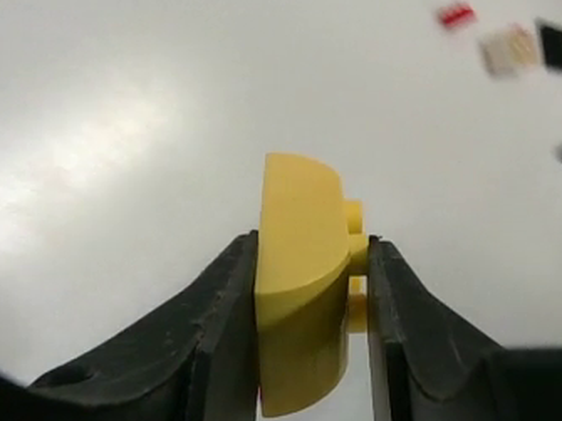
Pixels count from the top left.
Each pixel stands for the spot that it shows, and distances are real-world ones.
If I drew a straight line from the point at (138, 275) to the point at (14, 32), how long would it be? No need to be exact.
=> about 5in
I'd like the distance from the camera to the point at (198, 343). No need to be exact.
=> about 4in
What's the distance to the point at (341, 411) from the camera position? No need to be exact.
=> about 17in
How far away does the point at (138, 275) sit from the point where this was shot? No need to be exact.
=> about 14in
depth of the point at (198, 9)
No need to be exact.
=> about 16in
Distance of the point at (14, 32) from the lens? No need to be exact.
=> about 13in
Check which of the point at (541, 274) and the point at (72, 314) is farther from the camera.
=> the point at (541, 274)
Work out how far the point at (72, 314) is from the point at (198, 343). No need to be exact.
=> about 11in
